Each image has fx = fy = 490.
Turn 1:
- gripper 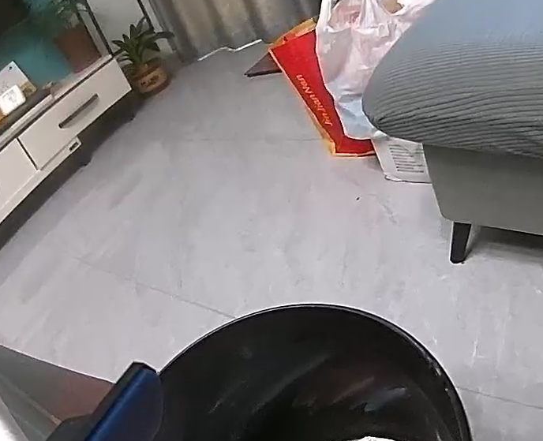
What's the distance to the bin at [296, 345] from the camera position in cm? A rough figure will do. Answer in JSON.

{"estimate_cm": 34}

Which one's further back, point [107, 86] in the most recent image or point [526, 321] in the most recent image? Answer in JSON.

{"estimate": "point [107, 86] in the most recent image"}

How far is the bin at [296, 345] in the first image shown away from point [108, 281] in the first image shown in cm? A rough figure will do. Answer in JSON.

{"estimate_cm": 108}

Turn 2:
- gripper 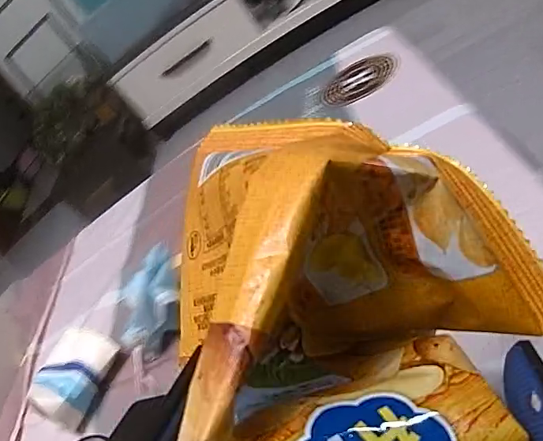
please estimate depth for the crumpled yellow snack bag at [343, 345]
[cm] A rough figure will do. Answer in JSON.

{"estimate_cm": 12}

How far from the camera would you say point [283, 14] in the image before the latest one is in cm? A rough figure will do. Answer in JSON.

{"estimate_cm": 224}

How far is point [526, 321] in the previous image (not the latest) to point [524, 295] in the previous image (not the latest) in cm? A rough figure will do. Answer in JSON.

{"estimate_cm": 5}

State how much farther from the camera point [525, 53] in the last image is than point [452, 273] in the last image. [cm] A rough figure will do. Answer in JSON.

{"estimate_cm": 94}

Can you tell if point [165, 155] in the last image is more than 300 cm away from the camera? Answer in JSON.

{"estimate": false}

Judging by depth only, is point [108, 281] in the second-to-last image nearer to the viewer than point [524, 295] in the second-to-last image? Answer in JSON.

{"estimate": false}

